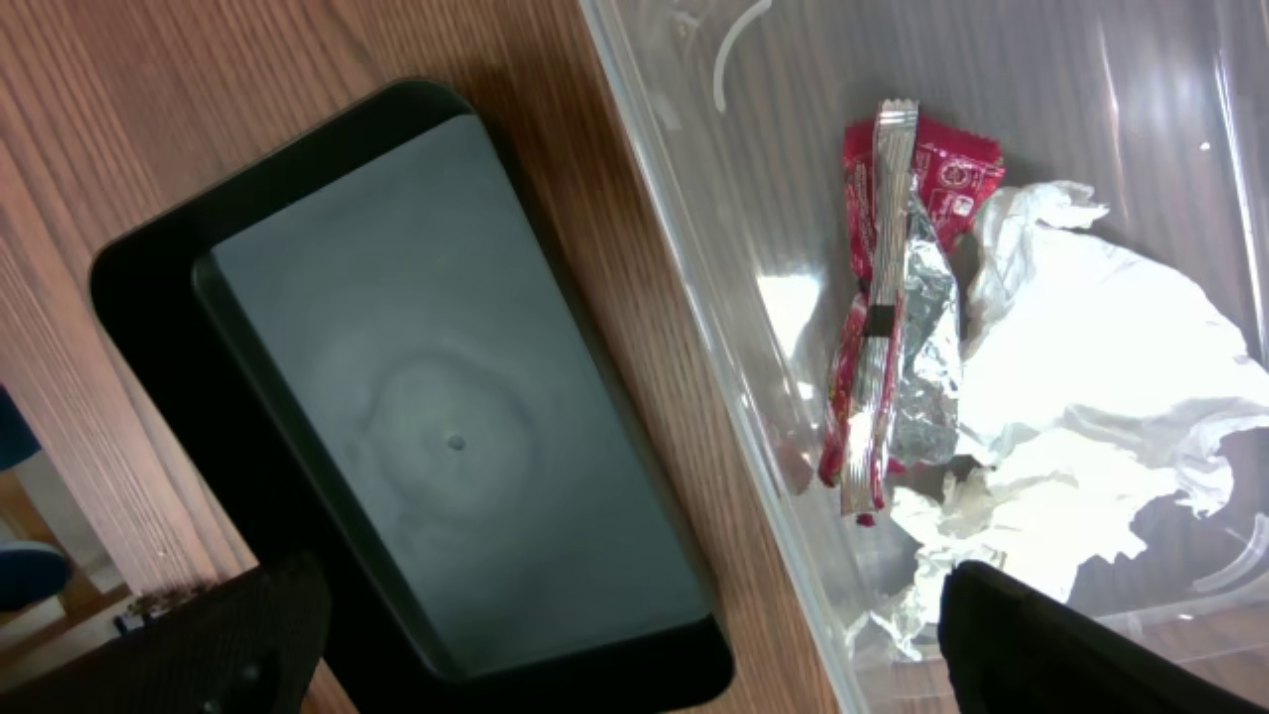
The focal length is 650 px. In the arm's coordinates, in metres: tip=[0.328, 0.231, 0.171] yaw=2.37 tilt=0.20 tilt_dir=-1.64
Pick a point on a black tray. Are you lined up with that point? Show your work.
Black tray: pixel (213, 379)
Spot straight below the gripper: (689, 312)
Offset right in the image ≈ -0.216 m
Offset up in the image ≈ -0.037 m
Image right, in the arm's axes = (cos(yaw), sin(yaw)) = (cos(2.37), sin(2.37)) = (-0.717, 0.697)
Image up, in the arm's axes = (-sin(yaw), cos(yaw)) = (-0.697, -0.717)
Move = offset right × image right + offset up × image up = -0.216 × (-0.717, 0.697) + (-0.037) × (-0.697, -0.717) = (0.181, -0.124) m
Target = tip + move = (0.328, 0.231) + (0.181, -0.124) = (0.509, 0.107) m
Length of the move = √(0.181² + (-0.124)²) = 0.219 m
Lined up (within 0.02 m)? 0.219 ≥ 0.02, so no
